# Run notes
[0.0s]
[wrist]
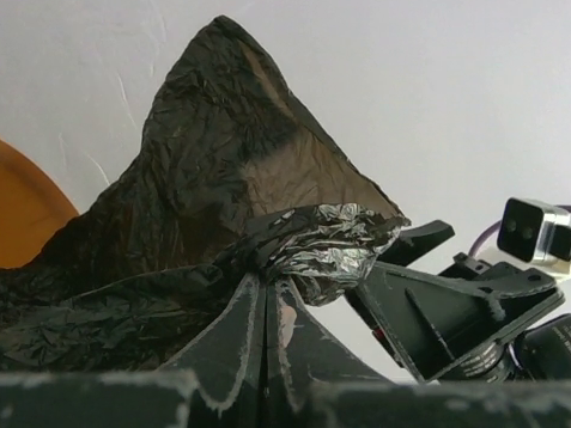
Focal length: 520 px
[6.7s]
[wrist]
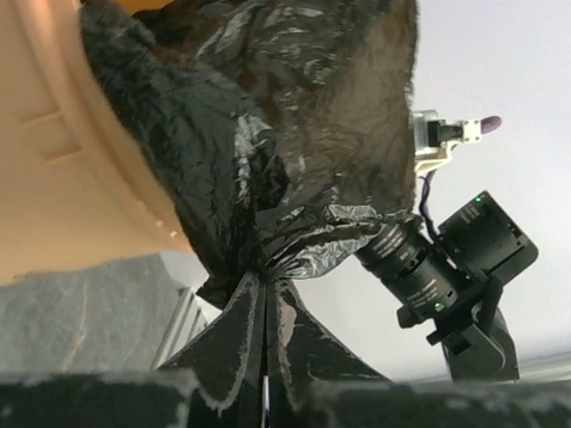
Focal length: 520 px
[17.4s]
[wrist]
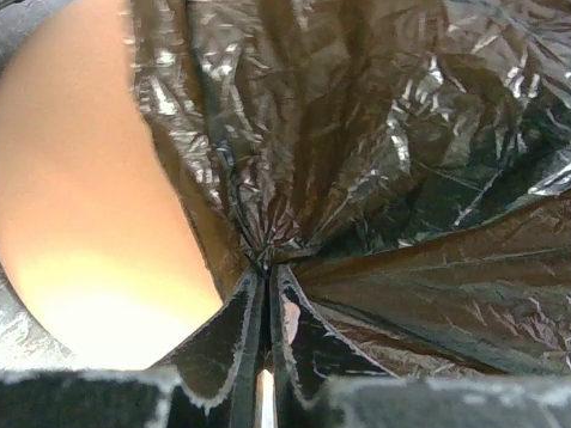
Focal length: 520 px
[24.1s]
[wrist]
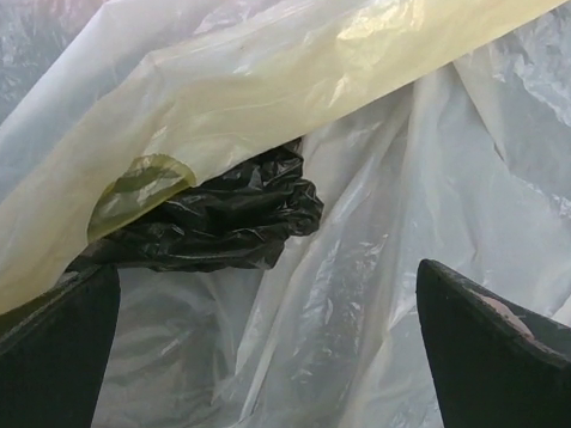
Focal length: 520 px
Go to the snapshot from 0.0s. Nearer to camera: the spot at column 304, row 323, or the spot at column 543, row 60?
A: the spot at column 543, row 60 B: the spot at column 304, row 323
B
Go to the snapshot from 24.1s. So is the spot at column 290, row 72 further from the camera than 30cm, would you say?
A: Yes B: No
B
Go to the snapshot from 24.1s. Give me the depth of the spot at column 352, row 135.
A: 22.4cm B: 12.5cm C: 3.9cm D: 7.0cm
A
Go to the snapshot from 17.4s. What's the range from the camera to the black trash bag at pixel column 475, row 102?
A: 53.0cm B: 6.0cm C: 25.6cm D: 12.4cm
D
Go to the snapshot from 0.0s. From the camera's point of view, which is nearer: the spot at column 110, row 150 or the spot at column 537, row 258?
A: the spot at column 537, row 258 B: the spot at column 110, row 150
A
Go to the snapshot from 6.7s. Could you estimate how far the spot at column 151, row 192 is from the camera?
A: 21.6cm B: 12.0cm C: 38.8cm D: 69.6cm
A
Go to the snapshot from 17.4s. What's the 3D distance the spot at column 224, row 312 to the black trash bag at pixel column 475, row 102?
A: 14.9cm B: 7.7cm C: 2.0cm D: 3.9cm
B
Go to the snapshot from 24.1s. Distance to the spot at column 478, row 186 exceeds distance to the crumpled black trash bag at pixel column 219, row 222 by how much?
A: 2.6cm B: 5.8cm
B
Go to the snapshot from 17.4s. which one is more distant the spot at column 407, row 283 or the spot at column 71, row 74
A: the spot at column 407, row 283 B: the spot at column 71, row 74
B
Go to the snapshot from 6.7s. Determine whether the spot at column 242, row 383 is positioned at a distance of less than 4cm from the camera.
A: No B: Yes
A
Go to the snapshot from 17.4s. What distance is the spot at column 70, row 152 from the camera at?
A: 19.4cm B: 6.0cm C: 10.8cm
A
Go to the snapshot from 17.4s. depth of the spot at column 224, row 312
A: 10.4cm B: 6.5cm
A
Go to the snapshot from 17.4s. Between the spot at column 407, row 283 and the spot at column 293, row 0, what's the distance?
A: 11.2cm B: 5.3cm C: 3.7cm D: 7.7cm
D
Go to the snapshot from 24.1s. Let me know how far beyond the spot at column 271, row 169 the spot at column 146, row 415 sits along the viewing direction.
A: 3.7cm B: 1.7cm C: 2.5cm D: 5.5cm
A
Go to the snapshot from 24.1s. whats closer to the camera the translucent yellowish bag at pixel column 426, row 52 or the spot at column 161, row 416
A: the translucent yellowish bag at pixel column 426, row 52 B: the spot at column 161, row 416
A
